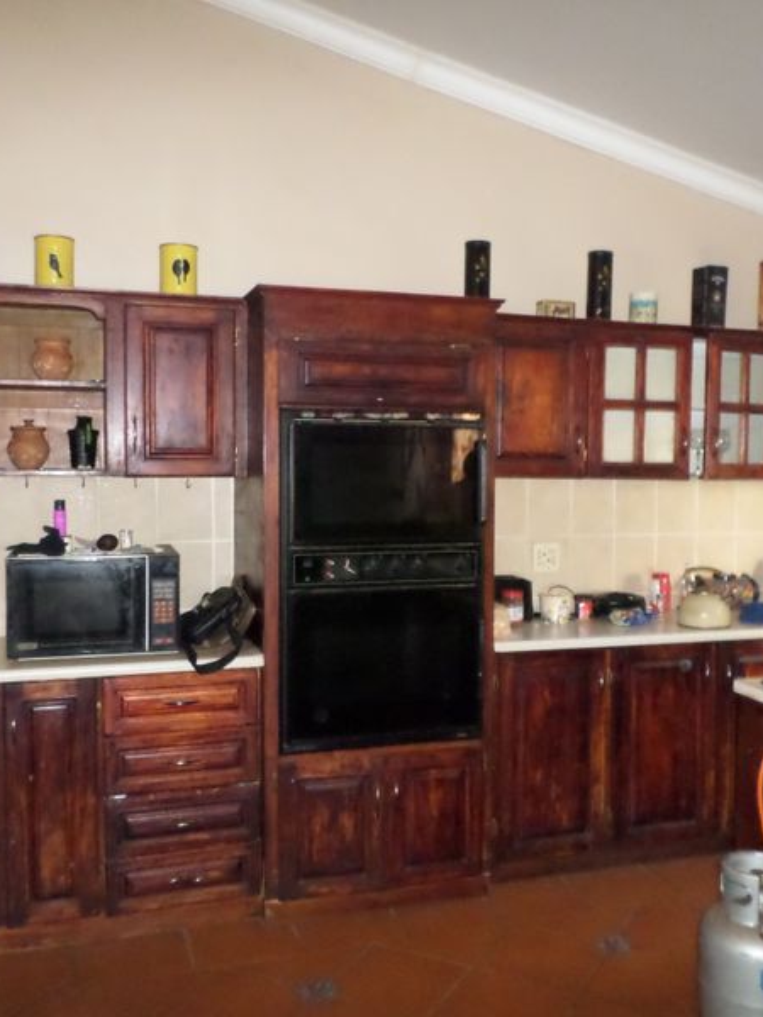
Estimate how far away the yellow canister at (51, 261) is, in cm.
322.8
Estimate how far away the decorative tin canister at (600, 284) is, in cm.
391.4
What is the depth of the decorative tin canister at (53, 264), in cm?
324.8
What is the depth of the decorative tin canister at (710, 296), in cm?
408.7
